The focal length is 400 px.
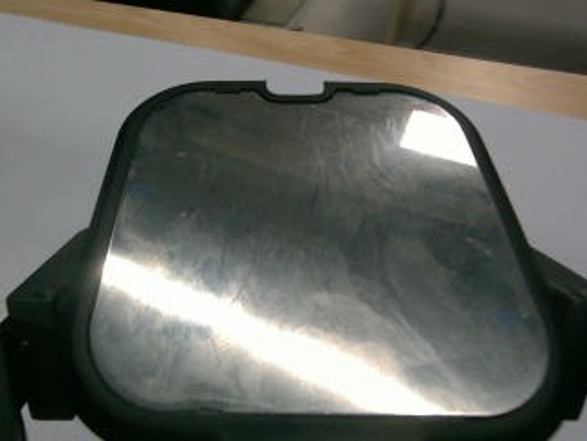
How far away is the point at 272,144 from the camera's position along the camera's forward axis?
7.9 cm

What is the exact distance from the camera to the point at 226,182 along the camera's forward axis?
73mm

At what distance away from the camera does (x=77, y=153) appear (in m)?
0.252

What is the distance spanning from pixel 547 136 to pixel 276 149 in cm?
24.6

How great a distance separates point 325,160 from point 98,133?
24.0 cm

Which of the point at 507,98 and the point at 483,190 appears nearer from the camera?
the point at 483,190

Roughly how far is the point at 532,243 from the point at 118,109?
0.900 ft

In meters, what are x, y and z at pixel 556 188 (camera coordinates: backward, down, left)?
(-0.237, -0.018, -0.146)

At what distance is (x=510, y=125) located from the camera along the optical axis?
0.879 feet

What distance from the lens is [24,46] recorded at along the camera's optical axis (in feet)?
1.090

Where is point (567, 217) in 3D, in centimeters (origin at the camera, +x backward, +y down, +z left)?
(-22.5, -0.2, -14.4)

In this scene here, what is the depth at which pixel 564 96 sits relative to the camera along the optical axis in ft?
1.038

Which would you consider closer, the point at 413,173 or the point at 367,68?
the point at 413,173

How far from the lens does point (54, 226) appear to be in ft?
0.711

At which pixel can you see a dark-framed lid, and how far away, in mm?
(314, 248), 69 mm

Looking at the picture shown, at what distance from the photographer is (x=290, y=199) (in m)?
0.073

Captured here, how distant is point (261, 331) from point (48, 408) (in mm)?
43

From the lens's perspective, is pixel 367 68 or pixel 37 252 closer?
pixel 37 252
